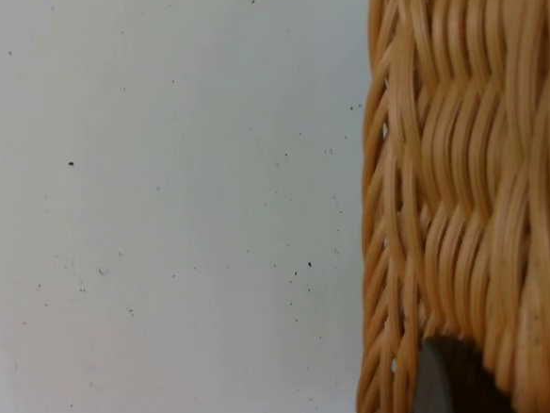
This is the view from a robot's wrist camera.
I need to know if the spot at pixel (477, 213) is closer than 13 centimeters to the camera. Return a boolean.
True
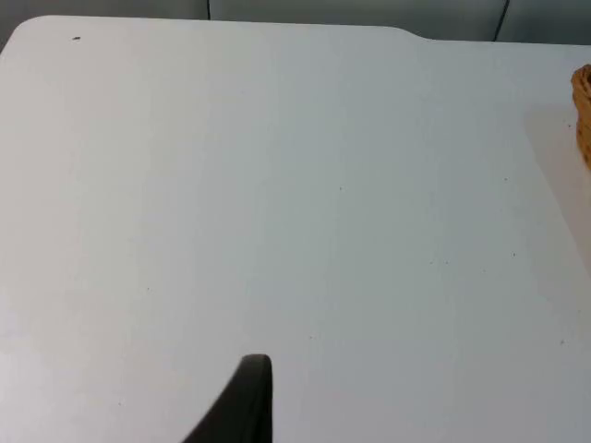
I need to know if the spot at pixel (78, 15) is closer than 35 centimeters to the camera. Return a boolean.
False
